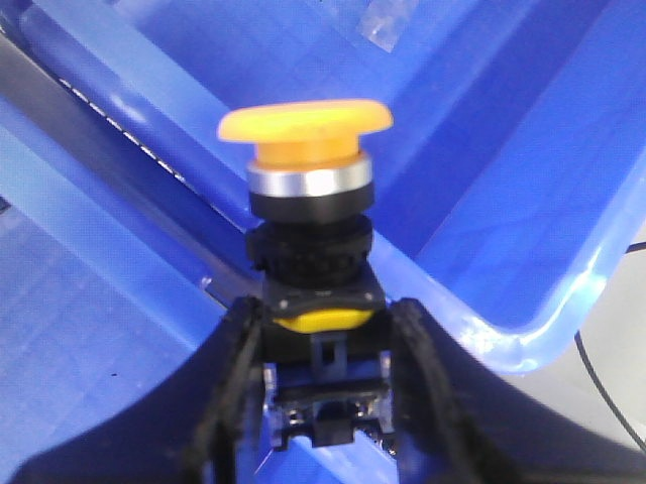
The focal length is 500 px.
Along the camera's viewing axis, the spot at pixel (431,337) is 3.9 inches out.
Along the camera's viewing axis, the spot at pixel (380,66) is 14.1 inches out.
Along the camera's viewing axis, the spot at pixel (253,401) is 2.8 inches out.
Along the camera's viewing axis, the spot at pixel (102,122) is 8.2 inches out.
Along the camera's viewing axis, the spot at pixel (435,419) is 2.6 inches out.
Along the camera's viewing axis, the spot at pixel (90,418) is 11.1 inches out.
